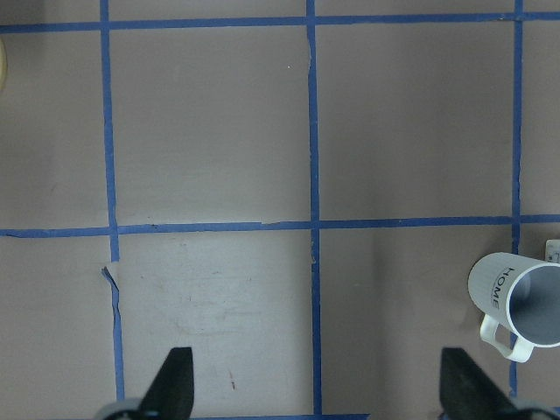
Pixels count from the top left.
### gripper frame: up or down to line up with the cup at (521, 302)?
Move the gripper down.

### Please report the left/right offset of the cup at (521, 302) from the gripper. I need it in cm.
26.9 centimetres to the right or so.

